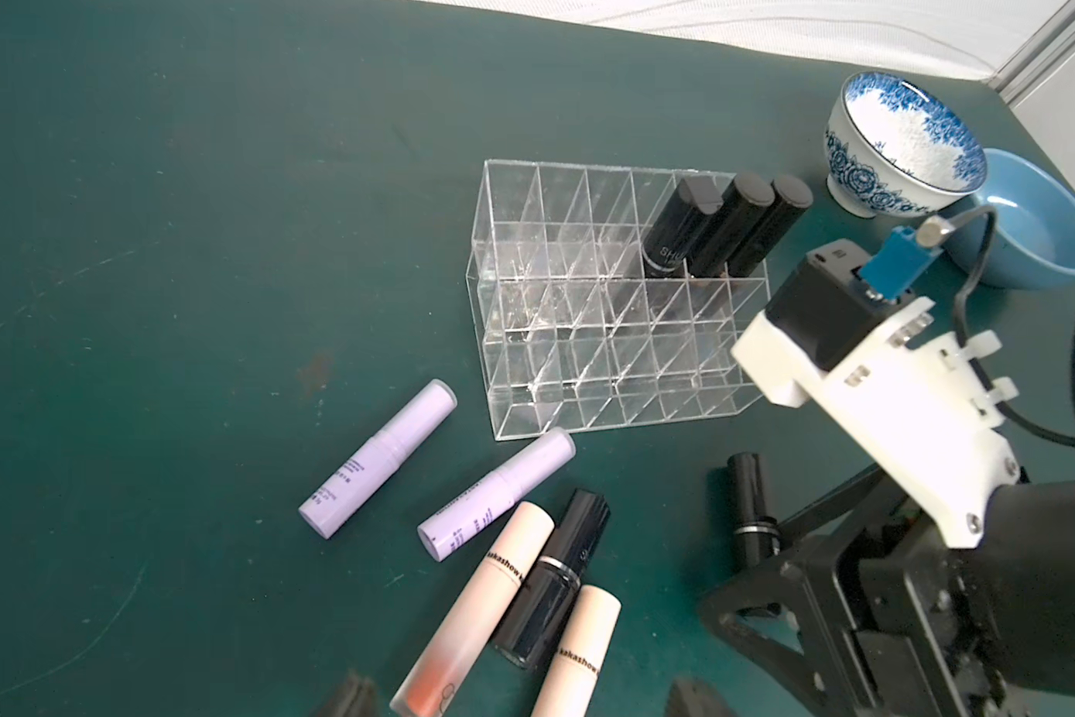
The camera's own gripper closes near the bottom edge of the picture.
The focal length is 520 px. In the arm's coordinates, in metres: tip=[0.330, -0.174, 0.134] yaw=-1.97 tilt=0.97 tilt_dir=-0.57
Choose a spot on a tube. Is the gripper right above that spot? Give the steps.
Tube: pixel (420, 701)
Going straight down, the gripper lands at: (449, 707)
Gap right in the picture ≈ -0.012 m
Gap up in the picture ≈ 0.002 m
Picture right, in the arm's axes = (cos(yaw), sin(yaw)) = (cos(-1.97), sin(-1.97)) = (-0.389, -0.921)
Picture up, in the arm's axes = (-sin(yaw), cos(yaw)) = (0.921, -0.389)
Move = gap right × picture right + gap up × picture up = -0.012 × (-0.389, -0.921) + 0.002 × (0.921, -0.389) = (0.007, 0.010) m
New position = tip + move = (0.330, -0.174) + (0.007, 0.010) = (0.337, -0.164) m
Distance to move = √(0.007² + 0.010²) = 0.012 m
Lined up (within 0.02 m)? 0.012 < 0.02, so yes
